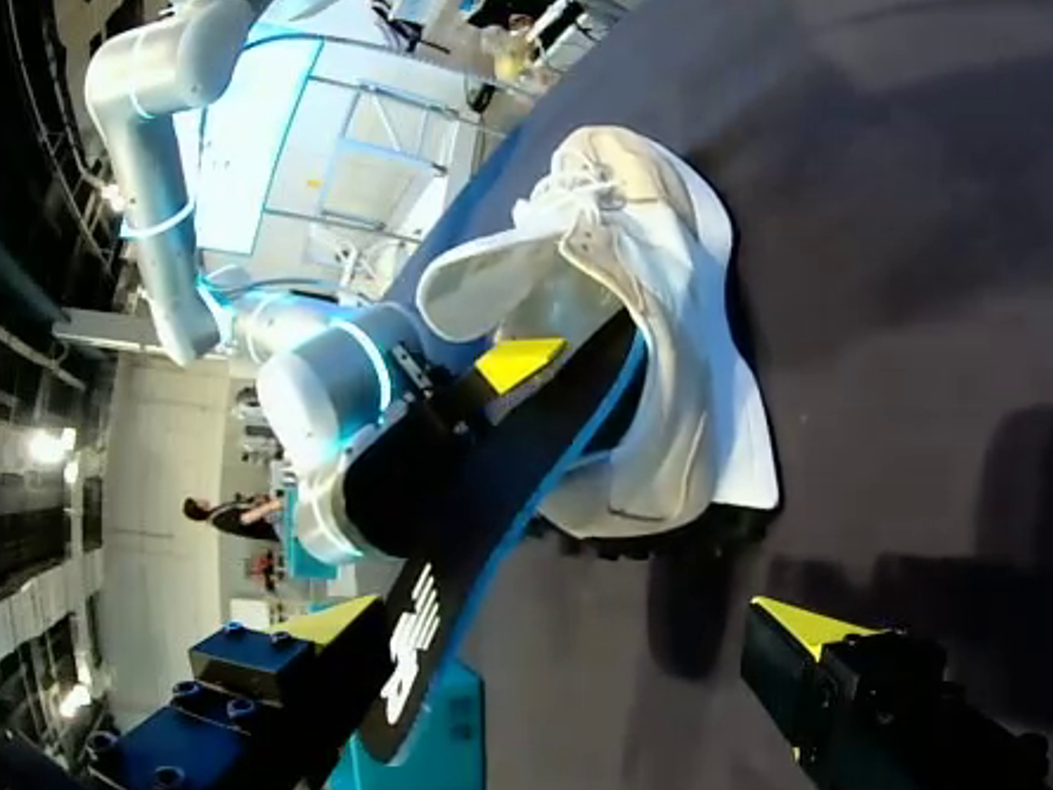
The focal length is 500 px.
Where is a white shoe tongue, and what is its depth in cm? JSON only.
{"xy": [474, 282], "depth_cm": 23.6}
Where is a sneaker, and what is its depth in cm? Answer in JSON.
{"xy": [623, 228], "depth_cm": 23.5}
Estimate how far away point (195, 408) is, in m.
5.434
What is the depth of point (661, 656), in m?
0.269
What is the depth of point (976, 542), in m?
0.140
